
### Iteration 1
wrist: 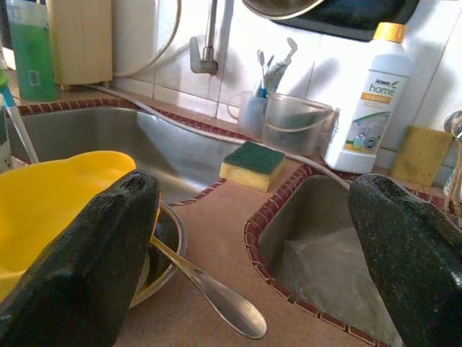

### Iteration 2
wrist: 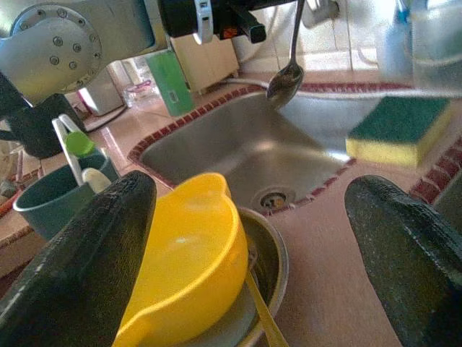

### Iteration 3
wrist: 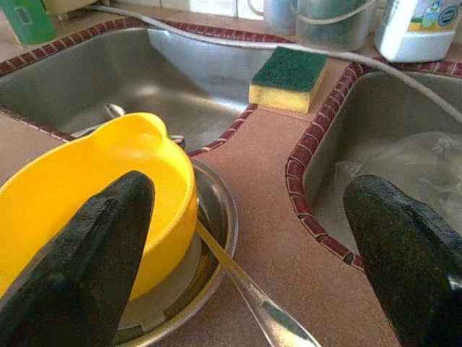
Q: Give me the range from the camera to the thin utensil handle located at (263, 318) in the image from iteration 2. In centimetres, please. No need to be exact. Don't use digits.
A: Fifteen centimetres.
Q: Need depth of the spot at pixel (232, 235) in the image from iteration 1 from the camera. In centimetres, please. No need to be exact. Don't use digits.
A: Twenty-seven centimetres.
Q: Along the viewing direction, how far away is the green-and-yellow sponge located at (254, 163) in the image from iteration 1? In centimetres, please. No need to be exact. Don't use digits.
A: Thirty-eight centimetres.
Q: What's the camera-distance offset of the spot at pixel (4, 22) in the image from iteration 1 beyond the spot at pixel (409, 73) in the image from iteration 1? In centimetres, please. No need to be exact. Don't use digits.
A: Twenty-three centimetres.
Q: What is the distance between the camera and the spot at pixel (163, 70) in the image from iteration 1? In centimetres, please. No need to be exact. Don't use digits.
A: Sixty-nine centimetres.
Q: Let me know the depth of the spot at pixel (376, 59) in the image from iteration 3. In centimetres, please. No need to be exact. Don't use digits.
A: Thirty-eight centimetres.
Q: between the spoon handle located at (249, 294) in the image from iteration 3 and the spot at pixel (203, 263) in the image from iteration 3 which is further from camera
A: The spot at pixel (203, 263) in the image from iteration 3.
